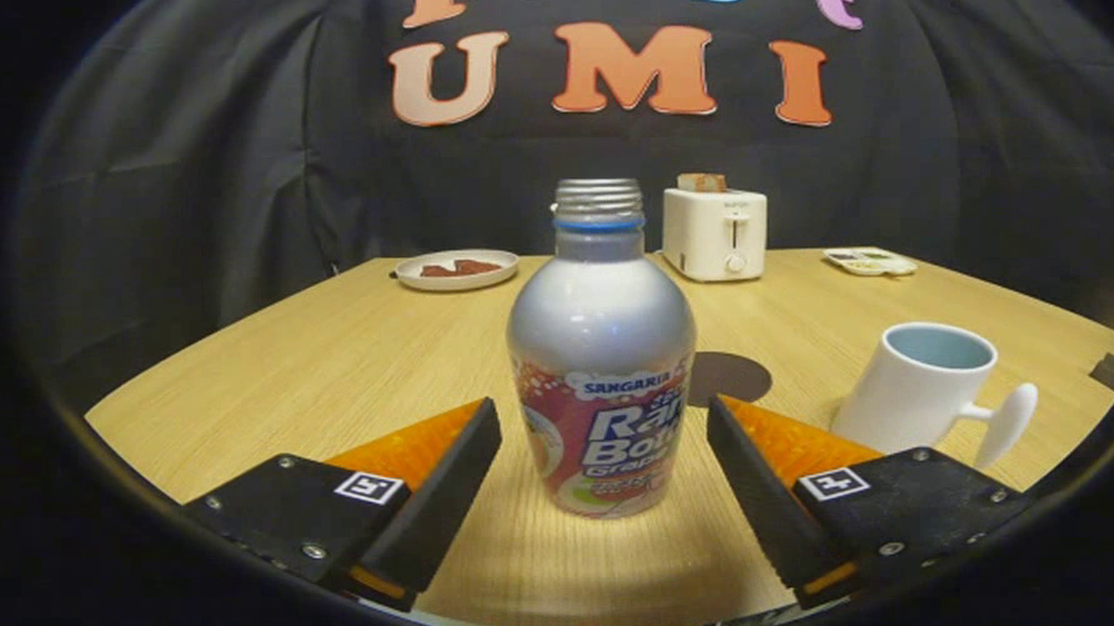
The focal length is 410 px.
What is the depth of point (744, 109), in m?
0.742
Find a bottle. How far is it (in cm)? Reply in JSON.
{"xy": [601, 361], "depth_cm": 12.3}
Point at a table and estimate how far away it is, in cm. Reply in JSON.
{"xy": [307, 372], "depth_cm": 29.4}
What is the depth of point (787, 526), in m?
0.068
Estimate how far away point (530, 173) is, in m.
0.813
